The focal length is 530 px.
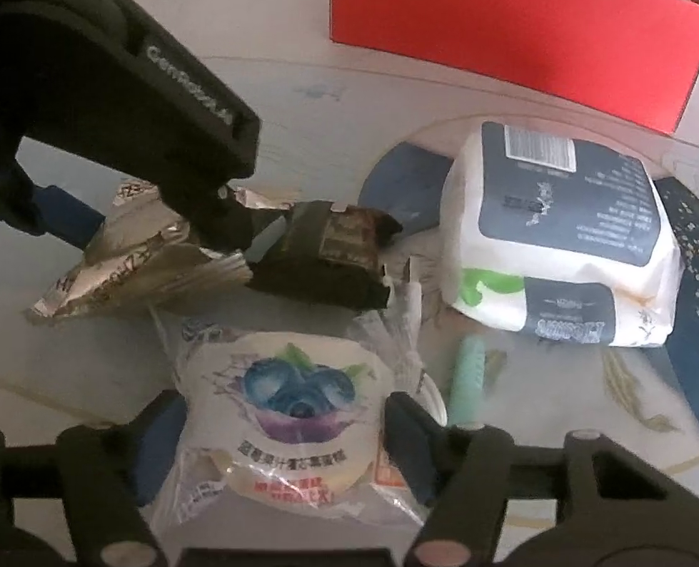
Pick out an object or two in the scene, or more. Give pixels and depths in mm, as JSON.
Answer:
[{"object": "tissue pack", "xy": [563, 234], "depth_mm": 204}, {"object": "crumpled foil packet", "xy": [150, 269], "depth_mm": 184}, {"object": "blueberry pastry packet", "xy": [291, 419], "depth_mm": 128}, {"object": "dark snack", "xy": [335, 255], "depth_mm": 195}, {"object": "red box", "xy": [505, 4], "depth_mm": 318}]

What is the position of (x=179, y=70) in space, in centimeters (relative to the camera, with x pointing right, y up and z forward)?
(-3.9, 5.1, 11.4)

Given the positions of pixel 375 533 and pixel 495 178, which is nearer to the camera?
pixel 375 533

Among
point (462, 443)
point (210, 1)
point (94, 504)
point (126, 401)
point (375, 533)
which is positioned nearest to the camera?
point (94, 504)

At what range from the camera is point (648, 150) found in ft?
1.071

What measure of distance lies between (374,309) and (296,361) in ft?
0.219

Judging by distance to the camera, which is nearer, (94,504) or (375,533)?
(94,504)

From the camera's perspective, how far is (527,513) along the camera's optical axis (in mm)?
165

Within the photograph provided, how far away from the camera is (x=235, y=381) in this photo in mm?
134

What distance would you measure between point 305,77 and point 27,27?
28.8 cm

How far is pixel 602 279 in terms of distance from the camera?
21.0cm

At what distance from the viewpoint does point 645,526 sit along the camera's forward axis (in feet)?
0.196

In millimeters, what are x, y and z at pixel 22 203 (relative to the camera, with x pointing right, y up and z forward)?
(-125, 31, 176)

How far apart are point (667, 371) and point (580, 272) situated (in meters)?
0.068

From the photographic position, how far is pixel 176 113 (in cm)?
11.6

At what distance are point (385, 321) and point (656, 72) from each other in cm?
28.2

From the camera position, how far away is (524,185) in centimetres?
19.8

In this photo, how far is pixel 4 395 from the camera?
185 millimetres
